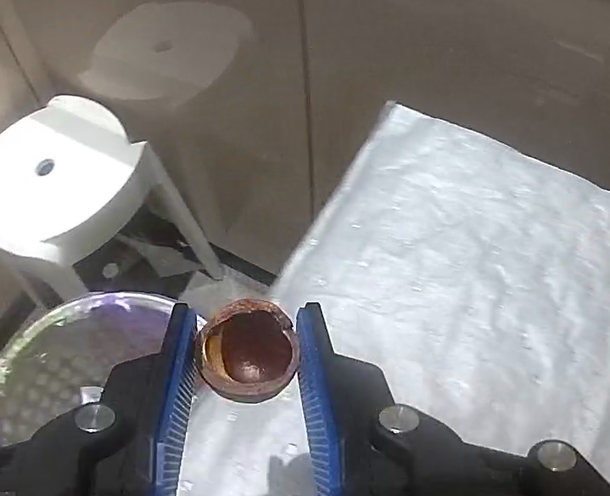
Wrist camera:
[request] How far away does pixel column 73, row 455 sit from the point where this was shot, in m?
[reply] Around 0.070 metres
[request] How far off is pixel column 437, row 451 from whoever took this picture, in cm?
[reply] Around 7.7 centimetres
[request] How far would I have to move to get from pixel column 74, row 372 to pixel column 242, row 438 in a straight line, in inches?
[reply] Around 13.3 inches
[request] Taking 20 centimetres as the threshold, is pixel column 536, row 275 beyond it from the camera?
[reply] Yes
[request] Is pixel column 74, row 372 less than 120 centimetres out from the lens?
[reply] Yes
